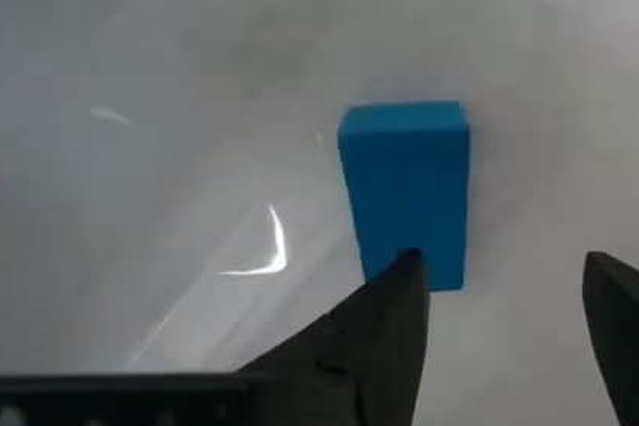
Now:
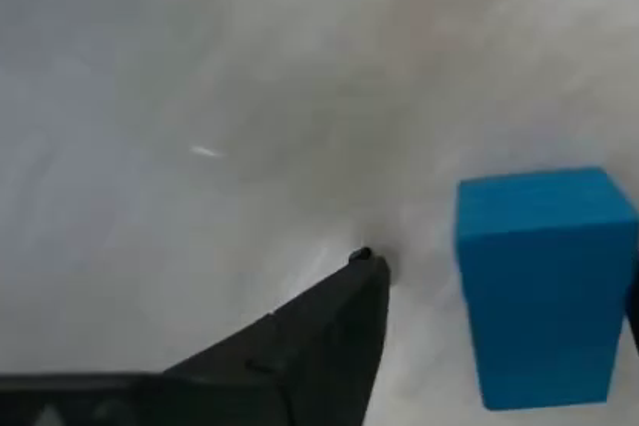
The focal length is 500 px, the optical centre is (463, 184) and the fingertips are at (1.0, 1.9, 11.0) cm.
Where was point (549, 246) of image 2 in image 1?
[412, 149]
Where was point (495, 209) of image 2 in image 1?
[371, 120]
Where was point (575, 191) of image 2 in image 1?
[432, 112]
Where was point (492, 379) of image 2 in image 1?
[369, 248]
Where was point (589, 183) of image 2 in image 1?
[444, 109]
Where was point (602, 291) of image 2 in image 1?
[449, 179]
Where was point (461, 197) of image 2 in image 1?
[345, 115]
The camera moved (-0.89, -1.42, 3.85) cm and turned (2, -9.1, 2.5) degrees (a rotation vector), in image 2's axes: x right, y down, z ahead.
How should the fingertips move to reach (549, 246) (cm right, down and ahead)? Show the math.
Match in image 1: (412, 149)
Lens distortion: small
Corrected for the turn = (412, 149) rotated by (-2, 9.1, -2.5) degrees = (491, 167)
Shift in y = 167 - 246 = -79 px
Pixels from centre = 167 - 184 = -17 px
Depth = (focal length * move down - pixels from centre * move ahead) / shift = (500 * (-1.42) - (-17) * 3.85) / (-79) = (-710 - (-65.45)) / (-79) = -644.55 / (-79) = 8.2 cm
Right of the camera = (x - centre x) * depth / focal length = (549 - 463) * 8.2 / 500 = 1.4 cm
Down from the camera = (y - centre y) * depth / focal length = (246 - 184) * 8.2 / 500 = 1.0 cm
Offset = (right, down, depth) - fingertips = (1.4, 1.0, 8.2) - (1.0, 1.9, 11.0) = (0.4, -0.9, -2.8) cm
If I closed now, would that point be between the fingertips? maybe
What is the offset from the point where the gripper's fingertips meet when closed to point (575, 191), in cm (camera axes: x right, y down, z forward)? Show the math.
Match in image 1: (432, 112)
Lens distortion: small
Corrected for the turn = (432, 112) rotated by (-2, 9.1, -2.5) degrees = (509, 129)
Shift in x = 509 - 575 = -66 px
Pixels from centre = 509 - 463 = 46 px
Depth = (focal length * move right - pixels from centre * move ahead) / shift = (500 * (-0.89) - 46 * 3.85) / (-66) = (-445 - 177.1) / (-66) = -622.1 / (-66) = 9.4 cm
Right of the camera = (x - centre x) * depth / focal length = (575 - 463) * 9.4 / 500 = 2.1 cm
Down from the camera = (y - centre y) * depth / focal length = (191 - 184) * 9.4 / 500 = 0.1 cm
Offset = (right, down, depth) - fingertips = (2.1, 0.1, 9.4) - (1.0, 1.9, 11.0) = (1.1, -1.8, -1.6) cm
If I closed now, would that point be between the fingertips? no
